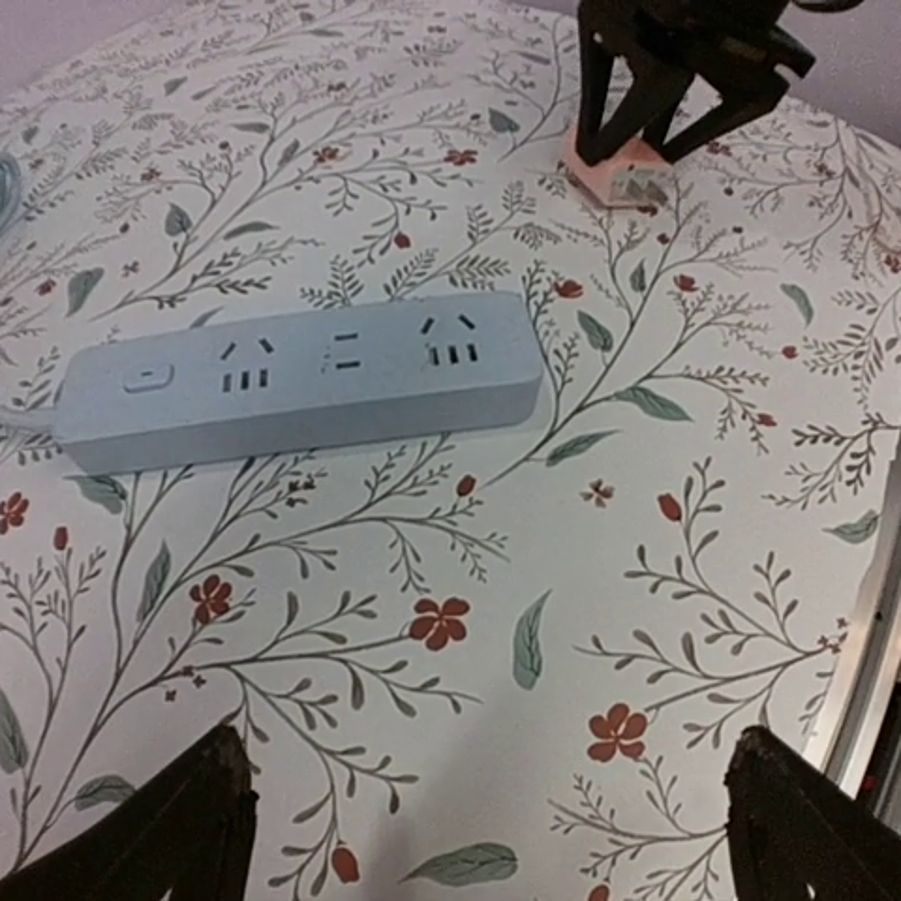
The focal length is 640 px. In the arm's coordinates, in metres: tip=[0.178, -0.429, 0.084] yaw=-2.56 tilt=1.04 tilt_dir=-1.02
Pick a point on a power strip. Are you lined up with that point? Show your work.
Power strip: pixel (442, 365)
Where the gripper would land if lowered straight down: (470, 796)
Gap right in the image ≈ -0.014 m
Gap up in the image ≈ 0.129 m
Image right, in the arm's axes = (cos(yaw), sin(yaw)) = (cos(-2.56), sin(-2.56)) = (-0.836, -0.549)
Image up, in the arm's axes = (-sin(yaw), cos(yaw)) = (0.549, -0.836)
Move = gap right * image right + gap up * image up = -0.014 * (-0.836, -0.549) + 0.129 * (0.549, -0.836) = (0.083, -0.100) m
Target = tip + move = (0.178, -0.429) + (0.083, -0.100) = (0.261, -0.529) m
Length of the move = sqrt(0.083^2 + (-0.100)^2) = 0.130 m
Lined up (within 0.02 m)? 0.130 >= 0.02, so no
